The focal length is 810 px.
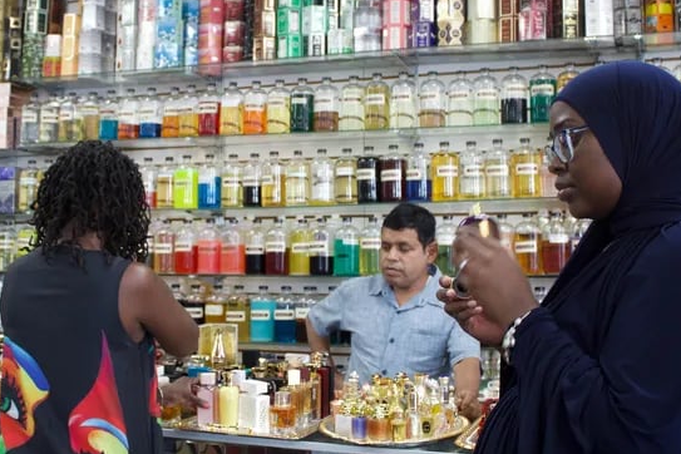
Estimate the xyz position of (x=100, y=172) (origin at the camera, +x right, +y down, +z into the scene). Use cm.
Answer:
(-61, -14, 209)

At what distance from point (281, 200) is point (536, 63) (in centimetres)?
152

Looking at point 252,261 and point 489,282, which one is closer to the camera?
point 489,282

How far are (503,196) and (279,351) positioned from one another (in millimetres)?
1469

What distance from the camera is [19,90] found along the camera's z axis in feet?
17.3

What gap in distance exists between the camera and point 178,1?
4.76m

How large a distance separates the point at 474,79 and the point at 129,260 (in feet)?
8.76

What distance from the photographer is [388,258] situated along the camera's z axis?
3.68 metres

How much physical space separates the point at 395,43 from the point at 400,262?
1.25 meters

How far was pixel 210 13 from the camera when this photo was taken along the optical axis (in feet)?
15.4

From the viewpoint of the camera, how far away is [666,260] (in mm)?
1078

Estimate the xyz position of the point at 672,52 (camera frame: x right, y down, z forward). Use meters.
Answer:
(1.63, -0.86, 3.98)

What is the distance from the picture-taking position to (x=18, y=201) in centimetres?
524

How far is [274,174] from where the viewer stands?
174 inches

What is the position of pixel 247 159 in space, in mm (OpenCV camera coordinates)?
(-539, -389, 4740)

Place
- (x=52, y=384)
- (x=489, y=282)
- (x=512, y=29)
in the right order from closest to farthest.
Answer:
(x=489, y=282)
(x=52, y=384)
(x=512, y=29)

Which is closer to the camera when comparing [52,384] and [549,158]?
[549,158]

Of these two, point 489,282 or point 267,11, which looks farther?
point 267,11

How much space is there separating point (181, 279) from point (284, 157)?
0.94 metres

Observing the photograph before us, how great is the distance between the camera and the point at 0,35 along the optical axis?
17.4ft

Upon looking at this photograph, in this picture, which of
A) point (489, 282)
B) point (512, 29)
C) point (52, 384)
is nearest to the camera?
point (489, 282)

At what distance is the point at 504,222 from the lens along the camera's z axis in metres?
4.12

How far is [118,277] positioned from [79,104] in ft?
10.8
